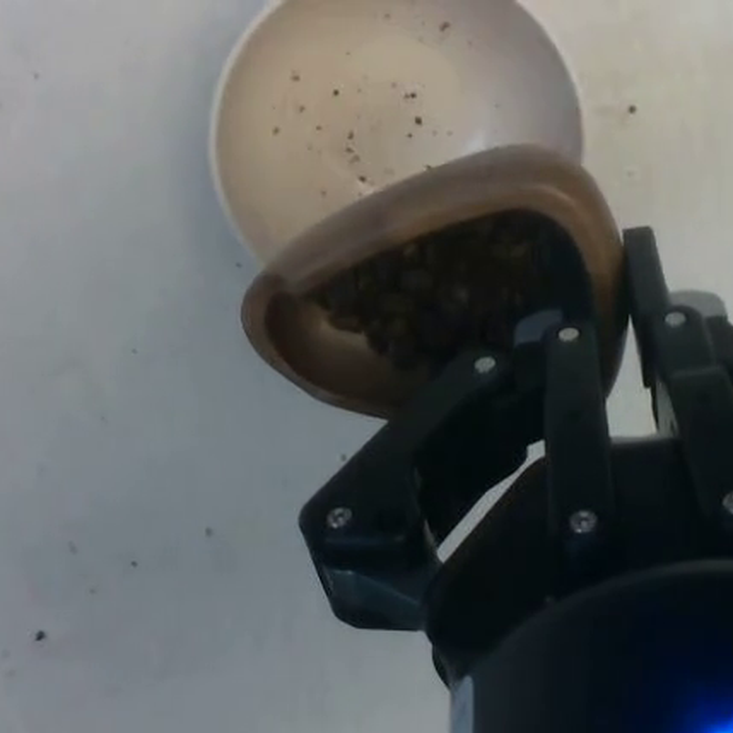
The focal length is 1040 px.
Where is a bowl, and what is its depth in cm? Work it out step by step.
Pixel: (344, 94)
Endpoints: (210, 153), (550, 42)
Apparent span = √((550 − 210)² + (153 − 42)²) = 358 px
Physical span ≈ 11.5 cm
Depth = focal length × physical span / apparent span = 1040 × 11.5 / 358 = 33.4 cm
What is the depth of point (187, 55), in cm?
35.5
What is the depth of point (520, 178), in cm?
19.5
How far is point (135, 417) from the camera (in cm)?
43.1
